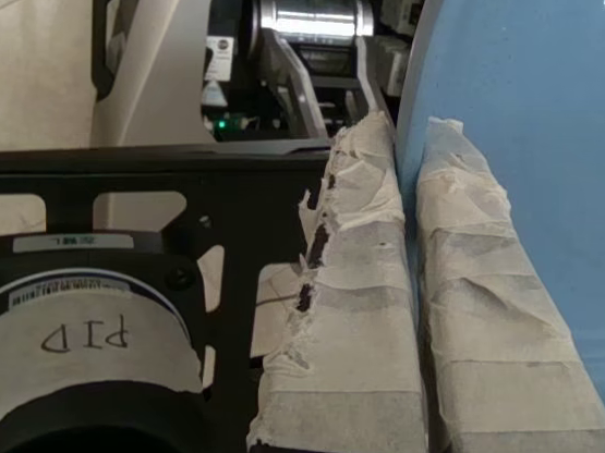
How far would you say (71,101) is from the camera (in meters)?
1.122

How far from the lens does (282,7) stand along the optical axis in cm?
92.6

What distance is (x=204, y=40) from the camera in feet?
2.820

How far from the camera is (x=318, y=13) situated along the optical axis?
93.7 centimetres

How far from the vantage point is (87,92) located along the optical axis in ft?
3.672

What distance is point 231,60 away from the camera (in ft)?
3.103
